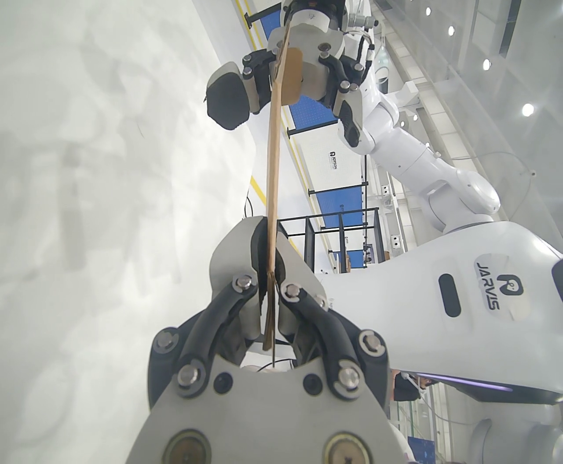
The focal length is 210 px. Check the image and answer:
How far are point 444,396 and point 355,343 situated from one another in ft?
18.635

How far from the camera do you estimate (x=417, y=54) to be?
4566 millimetres

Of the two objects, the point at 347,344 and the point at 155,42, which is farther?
the point at 155,42

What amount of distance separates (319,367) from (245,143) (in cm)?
62.4

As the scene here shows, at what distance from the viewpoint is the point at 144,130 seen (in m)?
0.282

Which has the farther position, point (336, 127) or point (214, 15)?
point (336, 127)

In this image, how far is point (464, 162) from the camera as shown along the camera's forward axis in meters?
3.998

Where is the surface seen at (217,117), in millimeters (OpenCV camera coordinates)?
(-52, -119, 208)

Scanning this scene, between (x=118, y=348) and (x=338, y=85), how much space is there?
0.345 meters

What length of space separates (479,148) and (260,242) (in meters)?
5.751

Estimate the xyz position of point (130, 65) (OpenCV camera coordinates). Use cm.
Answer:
(-18.4, -22.7, 26.2)

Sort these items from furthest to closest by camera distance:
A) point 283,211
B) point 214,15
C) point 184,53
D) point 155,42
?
point 283,211 > point 214,15 > point 184,53 > point 155,42

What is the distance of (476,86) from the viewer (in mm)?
3510

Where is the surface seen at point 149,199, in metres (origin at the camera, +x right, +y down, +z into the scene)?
(-0.163, -0.050, 0.284)

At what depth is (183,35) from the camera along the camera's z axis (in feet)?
1.194

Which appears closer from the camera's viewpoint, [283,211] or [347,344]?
[347,344]

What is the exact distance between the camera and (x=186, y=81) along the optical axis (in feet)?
1.211

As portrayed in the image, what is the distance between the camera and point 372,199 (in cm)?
467.5

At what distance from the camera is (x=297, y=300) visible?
0.276 feet

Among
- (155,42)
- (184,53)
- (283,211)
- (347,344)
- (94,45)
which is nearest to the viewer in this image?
(347,344)

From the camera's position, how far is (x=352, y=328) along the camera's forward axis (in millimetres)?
79

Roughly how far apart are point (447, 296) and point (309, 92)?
0.361m

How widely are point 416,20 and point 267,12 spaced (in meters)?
4.730
